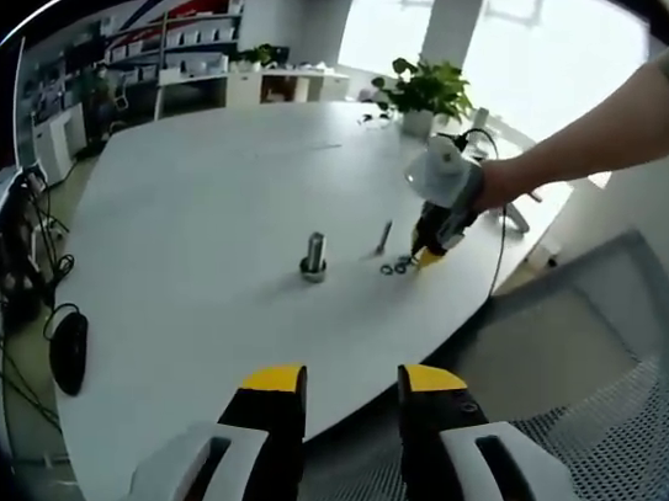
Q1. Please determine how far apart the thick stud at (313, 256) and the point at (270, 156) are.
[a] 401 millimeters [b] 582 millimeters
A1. a

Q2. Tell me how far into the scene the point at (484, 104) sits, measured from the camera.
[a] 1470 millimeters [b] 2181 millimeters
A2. b

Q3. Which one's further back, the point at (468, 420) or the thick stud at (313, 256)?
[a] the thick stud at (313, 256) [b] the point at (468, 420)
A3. a

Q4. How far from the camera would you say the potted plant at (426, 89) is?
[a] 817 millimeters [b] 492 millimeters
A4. a

